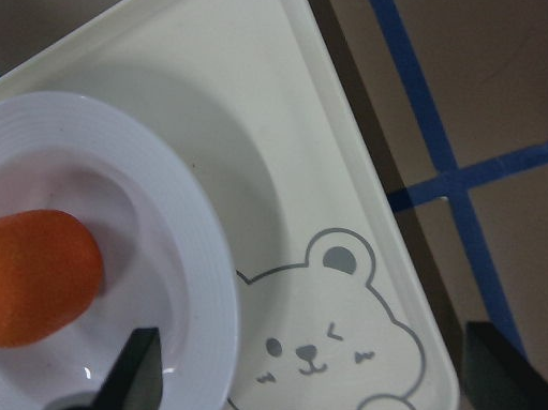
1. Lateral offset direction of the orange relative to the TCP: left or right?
Left
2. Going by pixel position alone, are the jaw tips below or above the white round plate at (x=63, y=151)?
Below
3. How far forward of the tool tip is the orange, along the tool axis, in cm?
8.8 centimeters
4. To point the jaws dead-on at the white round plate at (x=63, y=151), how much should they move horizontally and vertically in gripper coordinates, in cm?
Left by 12.7 centimeters; up by 5.1 centimeters
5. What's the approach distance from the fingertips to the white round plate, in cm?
11.8 centimeters
